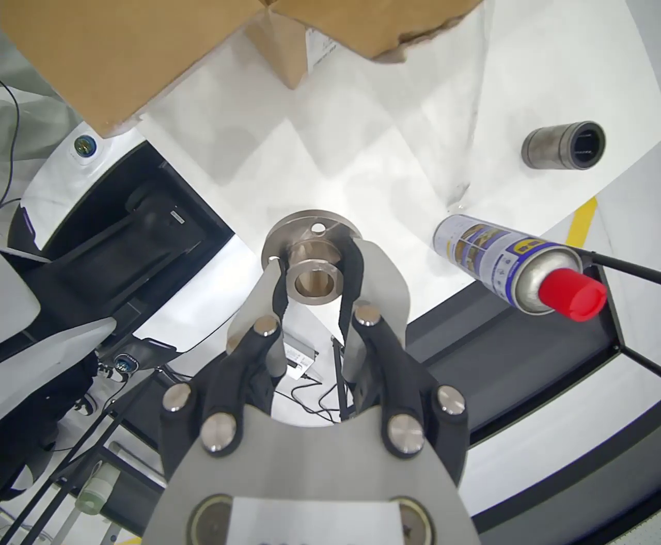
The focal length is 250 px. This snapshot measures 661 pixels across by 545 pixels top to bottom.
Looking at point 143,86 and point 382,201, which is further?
point 382,201

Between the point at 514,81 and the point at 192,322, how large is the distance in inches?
31.90

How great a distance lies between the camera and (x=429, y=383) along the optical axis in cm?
7.4

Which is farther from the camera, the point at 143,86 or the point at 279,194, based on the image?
the point at 279,194

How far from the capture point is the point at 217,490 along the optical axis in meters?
0.048

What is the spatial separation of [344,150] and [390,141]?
60 mm

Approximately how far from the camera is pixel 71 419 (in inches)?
45.65

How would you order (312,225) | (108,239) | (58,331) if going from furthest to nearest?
(108,239), (58,331), (312,225)

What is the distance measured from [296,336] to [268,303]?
3.547 ft

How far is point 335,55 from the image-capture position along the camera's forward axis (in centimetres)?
27.6

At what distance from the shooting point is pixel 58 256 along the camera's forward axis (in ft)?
1.963

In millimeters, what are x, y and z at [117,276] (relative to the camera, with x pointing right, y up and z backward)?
(-505, -32, -596)

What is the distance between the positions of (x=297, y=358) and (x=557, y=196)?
3.343 ft

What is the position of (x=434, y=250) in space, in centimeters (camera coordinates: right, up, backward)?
(16.5, 1.9, -35.6)

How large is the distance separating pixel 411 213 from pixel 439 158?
8.0 cm

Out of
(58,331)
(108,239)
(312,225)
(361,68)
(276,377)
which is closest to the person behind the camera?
(276,377)

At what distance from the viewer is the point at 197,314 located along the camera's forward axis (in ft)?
2.164

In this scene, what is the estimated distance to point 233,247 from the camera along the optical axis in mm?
625

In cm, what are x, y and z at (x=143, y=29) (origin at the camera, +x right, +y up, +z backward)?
(-10.0, 13.3, -12.6)

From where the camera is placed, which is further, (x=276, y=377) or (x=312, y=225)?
(x=312, y=225)

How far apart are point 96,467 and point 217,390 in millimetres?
1189

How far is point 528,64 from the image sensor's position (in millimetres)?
274

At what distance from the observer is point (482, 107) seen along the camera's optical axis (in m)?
0.292
